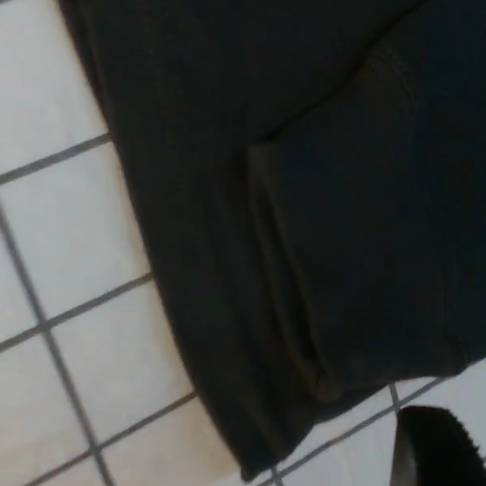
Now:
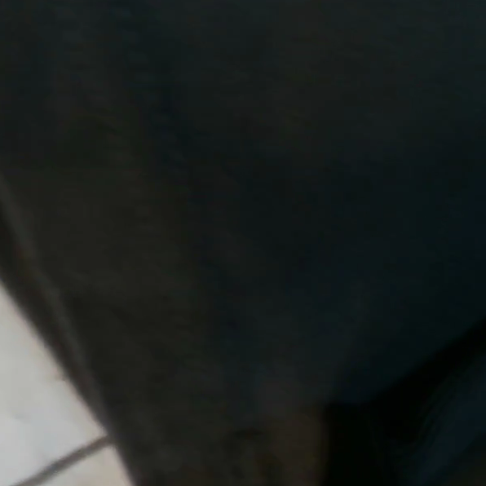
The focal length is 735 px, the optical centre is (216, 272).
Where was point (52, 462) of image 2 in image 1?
[62, 148]
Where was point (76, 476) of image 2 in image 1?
[74, 161]
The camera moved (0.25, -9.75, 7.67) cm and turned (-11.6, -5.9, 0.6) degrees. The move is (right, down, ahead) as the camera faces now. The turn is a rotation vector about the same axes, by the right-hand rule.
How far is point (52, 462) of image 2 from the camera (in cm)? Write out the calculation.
Match in image 1: (62, 148)
Lens distortion: small
Without the rotation = (62, 148) rotated by (11.6, 5.9, -0.6) degrees = (131, -8)
Disparity in y = -8 − 462 = -470 px
Pixels from centre = -8 − 272 = -280 px
Depth = (focal length × move down − pixels from centre × move ahead) / disparity = (735 × (-9.75) − (-280) × 7.67) / (-470) = (-7166.25 − (-2147.6)) / (-470) = -5018.65 / (-470) = 10.7 cm
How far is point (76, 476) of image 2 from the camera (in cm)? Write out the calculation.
Match in image 1: (74, 161)
Lens distortion: small
Without the rotation = (74, 161) rotated by (11.6, 5.9, -0.6) degrees = (144, 6)
Disparity in y = 6 − 476 = -470 px
Pixels from centre = 6 − 272 = -266 px
Depth = (focal length × move down − pixels from centre × move ahead) / disparity = (735 × (-9.75) − (-266) × 7.67) / (-470) = (-7166.25 − (-2040.22)) / (-470) = -5126.03 / (-470) = 10.9 cm
